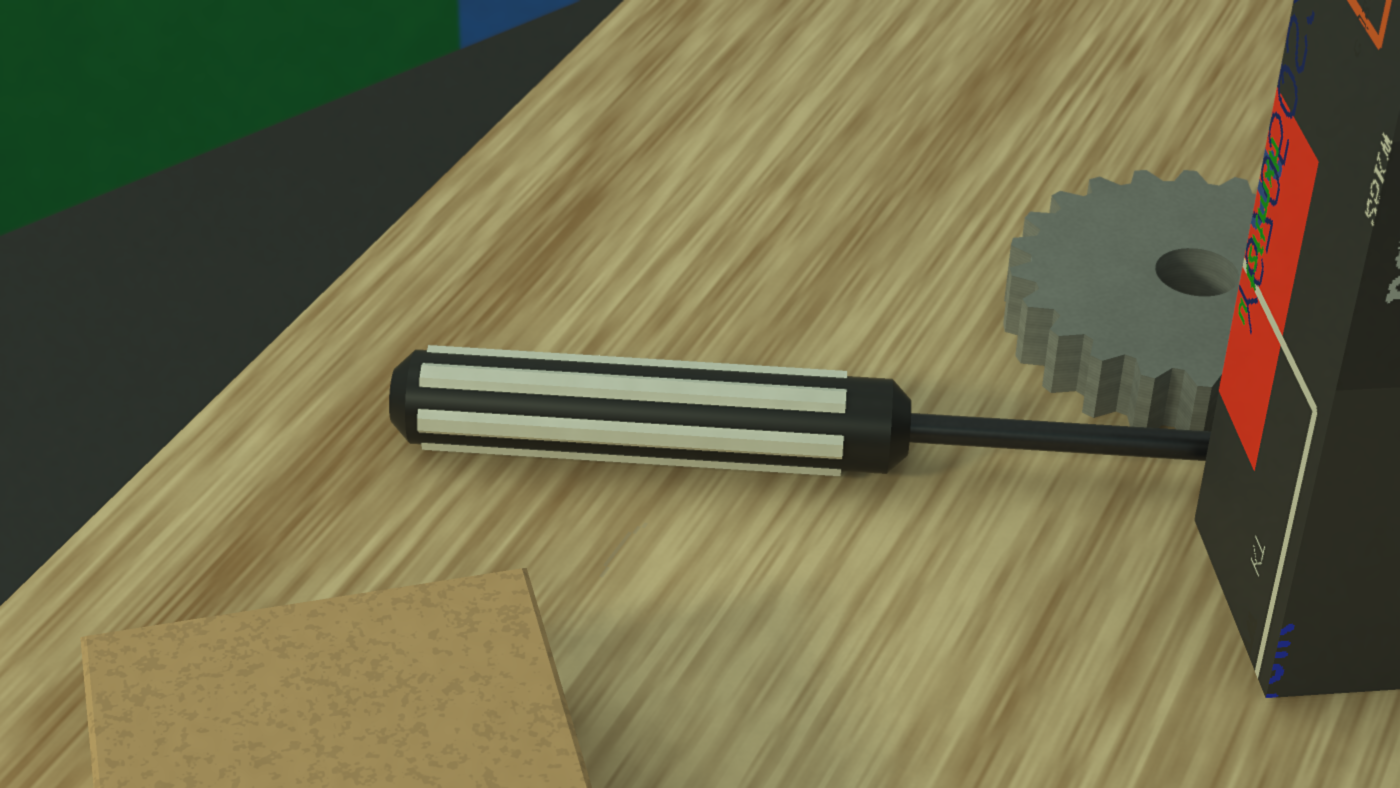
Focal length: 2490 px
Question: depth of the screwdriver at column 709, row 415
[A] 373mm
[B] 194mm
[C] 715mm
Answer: A

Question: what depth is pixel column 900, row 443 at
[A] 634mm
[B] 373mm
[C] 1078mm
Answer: B

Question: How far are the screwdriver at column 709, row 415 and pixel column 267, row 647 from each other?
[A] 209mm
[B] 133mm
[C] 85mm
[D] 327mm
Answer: C

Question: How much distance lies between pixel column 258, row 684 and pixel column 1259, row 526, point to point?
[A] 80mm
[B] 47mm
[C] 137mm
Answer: C

